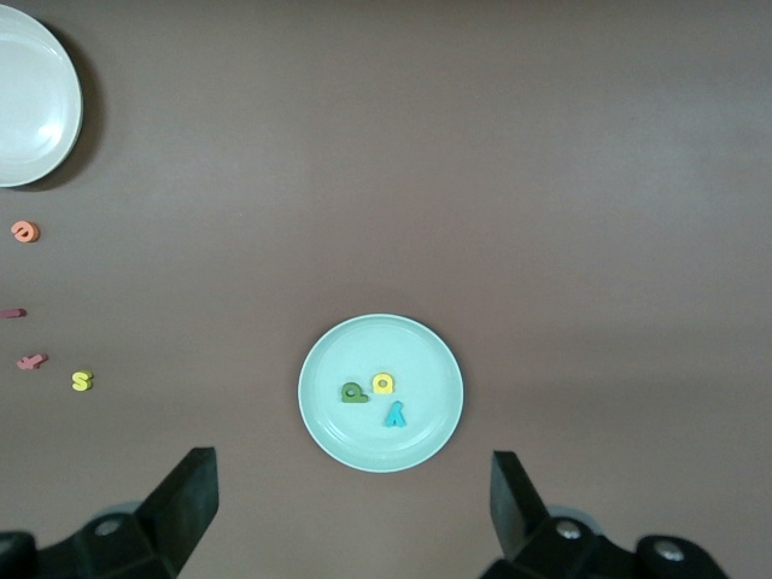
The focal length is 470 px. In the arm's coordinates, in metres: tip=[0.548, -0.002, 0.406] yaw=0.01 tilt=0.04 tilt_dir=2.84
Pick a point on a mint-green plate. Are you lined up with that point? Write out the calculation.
Mint-green plate: pixel (327, 422)
Where the gripper would land: (390, 305)
Error right in the picture ≈ -0.080 m
Error up in the picture ≈ -0.147 m
Picture right, in the arm's axes = (cos(yaw), sin(yaw)) = (cos(0.01), sin(0.01)) = (1.000, 0.010)
Picture up, in the arm's axes = (-sin(yaw), cos(yaw)) = (-0.010, 1.000)
Move = error right × picture right + error up × picture up = -0.080 × (1.000, 0.010) + (-0.147) × (-0.010, 1.000) = (-0.079, -0.148) m
New position = tip + move = (0.548, -0.002) + (-0.079, -0.148) = (0.469, -0.150) m
Length of the move = √((-0.079)² + (-0.148)²) = 0.168 m
Lined up (within 0.02 m)? 0.168 ≥ 0.02, so no
